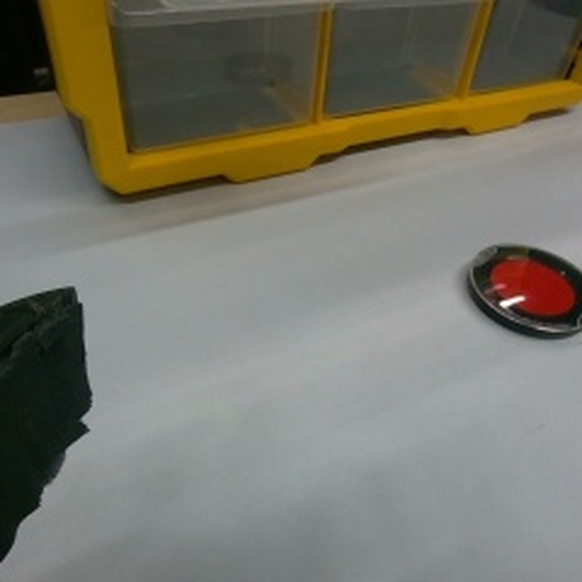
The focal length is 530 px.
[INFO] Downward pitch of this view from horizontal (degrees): 42
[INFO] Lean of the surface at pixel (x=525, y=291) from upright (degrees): 88
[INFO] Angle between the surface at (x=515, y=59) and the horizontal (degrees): 87
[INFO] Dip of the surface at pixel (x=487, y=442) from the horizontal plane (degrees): 0
